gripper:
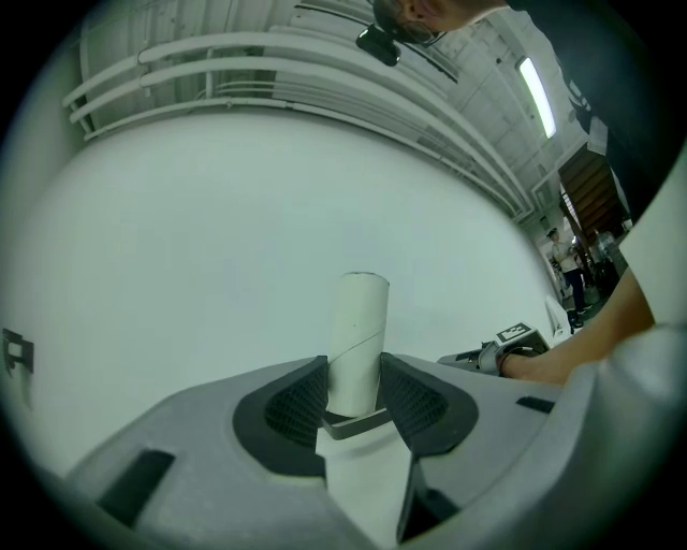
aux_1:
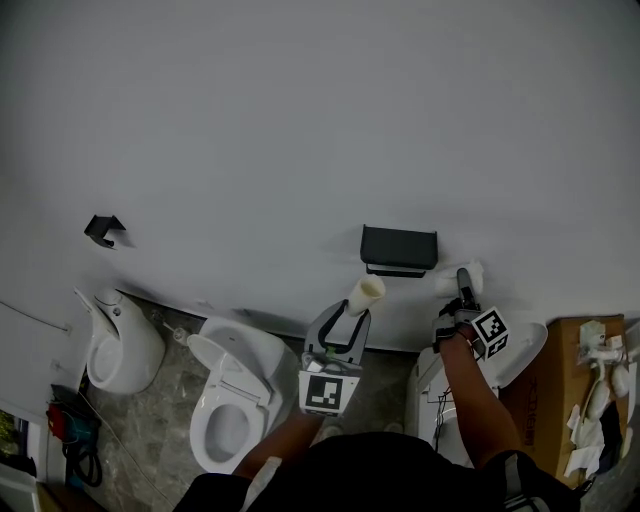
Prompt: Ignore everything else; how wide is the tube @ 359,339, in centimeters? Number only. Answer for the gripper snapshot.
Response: 3.9

